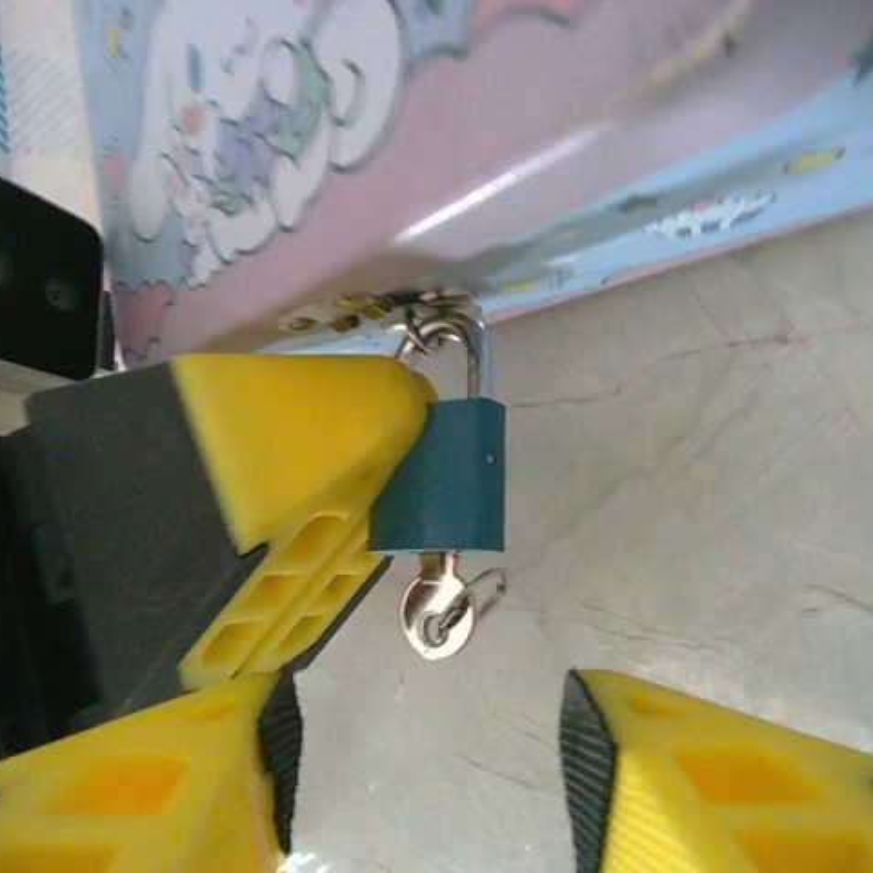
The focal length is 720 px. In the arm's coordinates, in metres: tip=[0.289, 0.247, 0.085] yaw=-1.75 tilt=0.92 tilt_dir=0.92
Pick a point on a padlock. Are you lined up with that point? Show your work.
Padlock: pixel (451, 477)
Going straight down, the gripper lands at: (717, 590)
Gap right in the picture ≈ -0.015 m
Gap up in the picture ≈ 0.027 m
Picture right, in the arm's axes = (cos(yaw), sin(yaw)) = (cos(-1.75), sin(-1.75)) = (-0.178, -0.984)
Picture up, in the arm's axes = (-sin(yaw), cos(yaw)) = (0.984, -0.178)
Move = gap right × picture right + gap up × picture up = -0.015 × (-0.178, -0.984) + 0.027 × (0.984, -0.178) = (0.029, 0.010) m
Goal = tip + move = (0.289, 0.247) + (0.029, 0.010) = (0.318, 0.257) m
Distance to move = √(0.029² + 0.010²) = 0.031 m
Lined up (within 0.02 m)? 0.031 ≥ 0.02, so no
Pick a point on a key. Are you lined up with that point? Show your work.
Key: pixel (437, 617)
Going straight down, the gripper lands at: (717, 590)
Gap right in the picture ≈ -0.019 m
Gap up in the picture ≈ 0.003 m
Picture right, in the arm's axes = (cos(yaw), sin(yaw)) = (cos(-1.75), sin(-1.75)) = (-0.178, -0.984)
Picture up, in the arm's axes = (-sin(yaw), cos(yaw)) = (0.984, -0.178)
Move = gap right × picture right + gap up × picture up = -0.019 × (-0.178, -0.984) + 0.003 × (0.984, -0.178) = (0.006, 0.018) m
Goal = tip + move = (0.289, 0.247) + (0.006, 0.018) = (0.295, 0.265) m
Distance to move = √(0.006² + 0.018²) = 0.019 m
Lined up (within 0.02 m)? 0.019 < 0.02, so yes
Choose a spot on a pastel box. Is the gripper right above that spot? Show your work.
Pastel box: pixel (624, 110)
Going straight down, the gripper lands at: (717, 590)
Gap right in the picture ≈ 0.030 m (as if seen from straight overhead; perspective puts the point's pixel left of the landing spot)
Gap up in the picture ≈ 0.065 m
Picture right, in the arm's axes = (cos(yaw), sin(yaw)) = (cos(-1.75), sin(-1.75)) = (-0.178, -0.984)
Picture up, in the arm's axes = (-sin(yaw), cos(yaw)) = (0.984, -0.178)
Move = gap right × picture right + gap up × picture up = 0.030 × (-0.178, -0.984) + 0.065 × (0.984, -0.178) = (0.059, -0.041) m
Goal = tip + move = (0.289, 0.247) + (0.059, -0.041) = (0.348, 0.206) m
Distance to move = √(0.059² + (-0.041)²) = 0.072 m
Lined up (within 0.02 m)? 0.072 ≥ 0.02, so no
